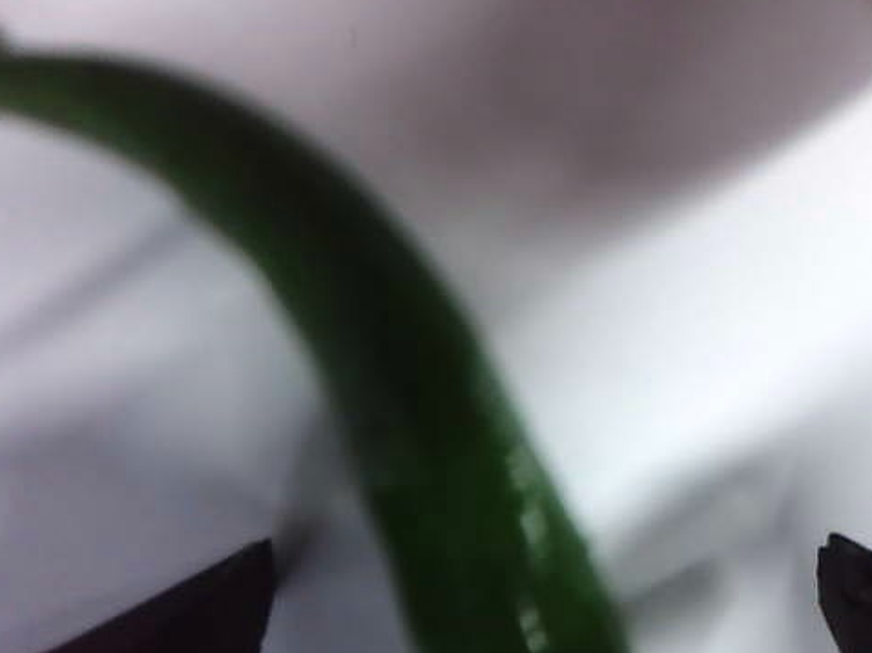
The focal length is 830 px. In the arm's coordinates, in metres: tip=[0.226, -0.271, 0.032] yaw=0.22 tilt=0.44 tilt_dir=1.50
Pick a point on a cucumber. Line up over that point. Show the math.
Cucumber: at (446, 489)
Where the gripper would land: (548, 566)
Error right in the image ≈ -0.016 m
Error up in the image ≈ 0.013 m
Image right, in the arm's axes = (cos(yaw), sin(yaw)) = (cos(0.22), sin(0.22)) = (0.976, 0.218)
Image up, in the arm's axes = (-sin(yaw), cos(yaw)) = (-0.218, 0.976)
Move = error right × image right + error up × image up = -0.016 × (0.976, 0.218) + 0.013 × (-0.218, 0.976) = (-0.018, 0.009) m
Target = tip + move = (0.226, -0.271) + (-0.018, 0.009) = (0.208, -0.262) m
Distance to move = √((-0.018)² + 0.009²) = 0.02012 m
Lined up before the move (within 0.02 m)? 0.02012 ≥ 0.02, so no
